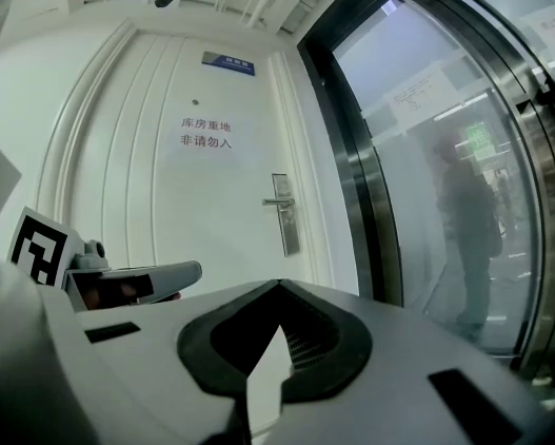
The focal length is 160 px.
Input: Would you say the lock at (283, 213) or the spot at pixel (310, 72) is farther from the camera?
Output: Looks like the spot at pixel (310, 72).
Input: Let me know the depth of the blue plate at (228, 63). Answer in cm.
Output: The depth is 54.7 cm.
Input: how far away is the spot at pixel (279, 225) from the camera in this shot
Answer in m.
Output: That's 0.607 m.
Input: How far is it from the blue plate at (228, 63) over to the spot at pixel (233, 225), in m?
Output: Straight line: 0.799 m.
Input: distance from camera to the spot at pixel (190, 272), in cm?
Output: It's roughly 16.7 cm from the lens.
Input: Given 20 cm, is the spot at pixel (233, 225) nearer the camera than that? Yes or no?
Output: no
